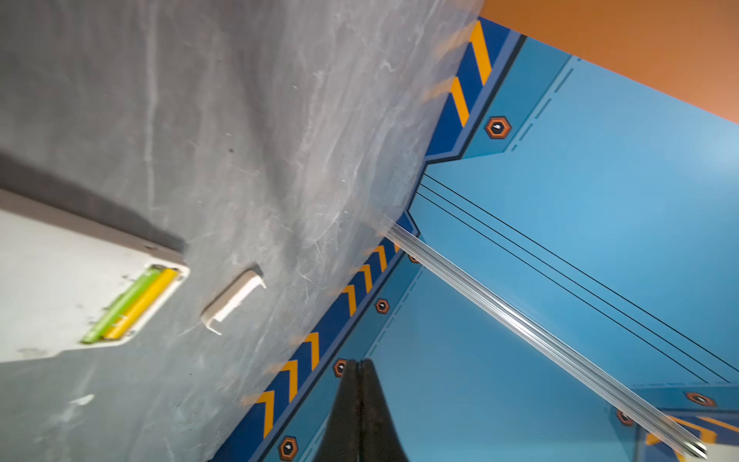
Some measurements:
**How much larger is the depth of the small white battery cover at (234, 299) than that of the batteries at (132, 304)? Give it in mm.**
94

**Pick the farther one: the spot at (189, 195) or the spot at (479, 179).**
spot at (479, 179)

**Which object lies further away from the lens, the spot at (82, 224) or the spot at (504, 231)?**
spot at (504, 231)

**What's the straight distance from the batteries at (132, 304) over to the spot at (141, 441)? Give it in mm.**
213

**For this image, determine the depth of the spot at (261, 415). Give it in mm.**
630

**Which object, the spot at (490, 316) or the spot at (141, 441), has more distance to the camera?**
spot at (490, 316)

